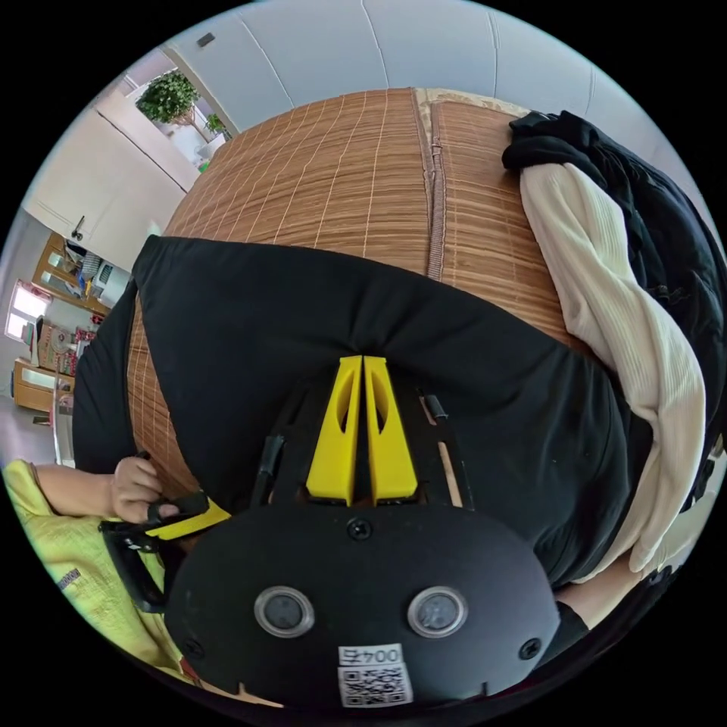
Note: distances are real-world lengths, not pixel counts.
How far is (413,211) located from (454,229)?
0.197 feet

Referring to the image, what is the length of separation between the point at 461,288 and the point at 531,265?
0.340 feet

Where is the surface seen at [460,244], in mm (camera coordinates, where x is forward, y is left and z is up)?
(206, -110, 145)

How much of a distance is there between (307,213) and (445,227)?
0.21 metres

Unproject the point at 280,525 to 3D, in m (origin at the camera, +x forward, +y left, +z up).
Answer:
(0.045, 0.023, -0.041)

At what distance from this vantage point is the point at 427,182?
0.23 metres

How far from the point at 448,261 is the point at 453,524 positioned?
237 millimetres

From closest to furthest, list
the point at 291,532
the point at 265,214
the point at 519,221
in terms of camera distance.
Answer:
1. the point at 291,532
2. the point at 519,221
3. the point at 265,214

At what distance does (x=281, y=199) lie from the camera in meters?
0.29

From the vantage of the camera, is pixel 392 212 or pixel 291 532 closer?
pixel 291 532

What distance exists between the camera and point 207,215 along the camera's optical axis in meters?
0.35

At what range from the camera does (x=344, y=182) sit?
262 millimetres

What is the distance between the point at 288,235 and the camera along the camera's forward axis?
0.869ft

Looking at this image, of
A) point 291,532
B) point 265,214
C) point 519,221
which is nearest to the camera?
point 291,532

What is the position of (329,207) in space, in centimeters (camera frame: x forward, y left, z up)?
(25.7, 5.4, 23.9)

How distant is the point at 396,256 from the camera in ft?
0.73

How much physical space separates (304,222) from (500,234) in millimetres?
272

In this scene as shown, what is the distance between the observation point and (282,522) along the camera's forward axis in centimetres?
4.5

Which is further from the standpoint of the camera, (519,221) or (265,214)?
(265,214)

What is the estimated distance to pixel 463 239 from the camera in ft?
0.68

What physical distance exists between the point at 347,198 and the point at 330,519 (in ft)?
1.17

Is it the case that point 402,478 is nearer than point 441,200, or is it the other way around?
point 402,478

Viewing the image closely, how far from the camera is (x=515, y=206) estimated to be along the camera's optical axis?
0.20 m
